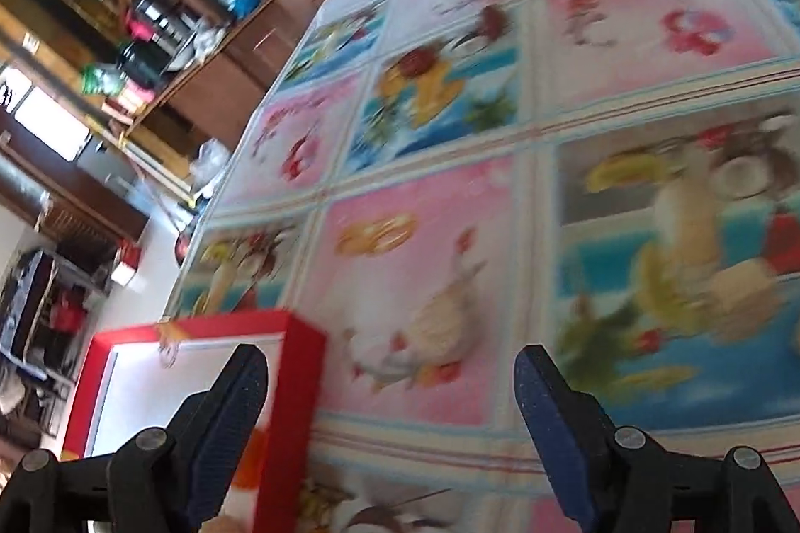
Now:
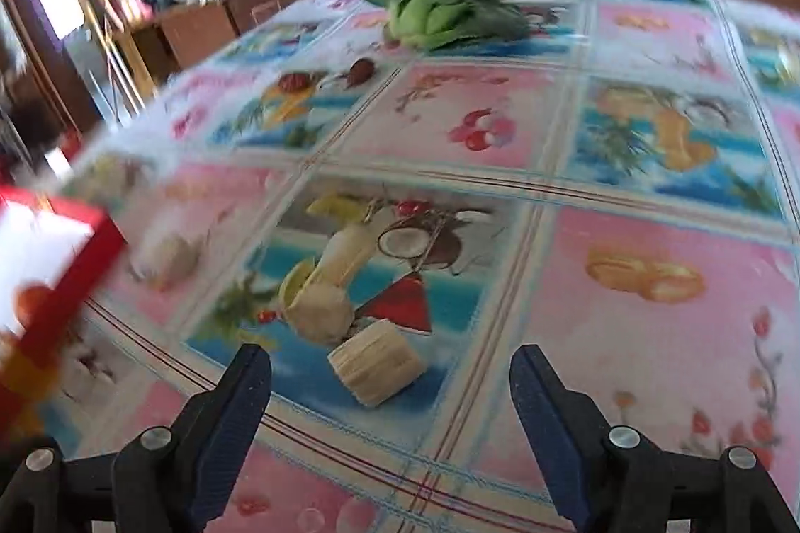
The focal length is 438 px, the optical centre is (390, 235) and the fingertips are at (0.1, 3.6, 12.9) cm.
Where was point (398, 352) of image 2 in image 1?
out of view
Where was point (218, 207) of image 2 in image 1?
[448, 234]
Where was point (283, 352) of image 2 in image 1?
[713, 372]
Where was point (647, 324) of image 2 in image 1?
out of view
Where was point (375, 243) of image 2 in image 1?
[709, 192]
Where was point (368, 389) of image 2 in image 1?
out of view
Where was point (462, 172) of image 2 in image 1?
[726, 80]
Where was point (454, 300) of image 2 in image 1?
out of view
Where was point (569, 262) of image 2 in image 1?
out of view
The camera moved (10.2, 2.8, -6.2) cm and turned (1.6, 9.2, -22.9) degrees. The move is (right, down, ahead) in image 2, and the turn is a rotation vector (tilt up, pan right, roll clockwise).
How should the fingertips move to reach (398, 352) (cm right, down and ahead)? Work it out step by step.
Same point in image 1: out of view, so can't triangulate
Estimated depth ≈ 14.1 cm
Right of the camera = (x - centre x) · depth / focal length = (398 - 390) · 14.1 / 438 = 0.3 cm
Down from the camera = (y - centre y) · depth / focal length = (352 - 235) · 14.1 / 438 = 3.8 cm
Offset = (right, down, depth) - fingertips = (0.3, 3.8, 14.1) - (0.1, 3.6, 12.9) = (0.2, 0.2, 1.2) cm
If I closed now, would that point be between the fingertips? maybe
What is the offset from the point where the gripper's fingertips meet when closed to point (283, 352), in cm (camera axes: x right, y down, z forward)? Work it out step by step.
Same point in image 1: (713, 372)
Lens distortion: too large to triangulate
Estimated depth ≈ 17.8 cm
Right of the camera ≈ -4.5 cm
Down from the camera ≈ 5.0 cm
Offset = (right, down, depth) - fingertips = (-4.5, 5.0, 17.8) - (0.1, 3.6, 12.9) = (-4.6, 1.4, 4.9) cm
If I closed now, would that point be between the fingertips? no
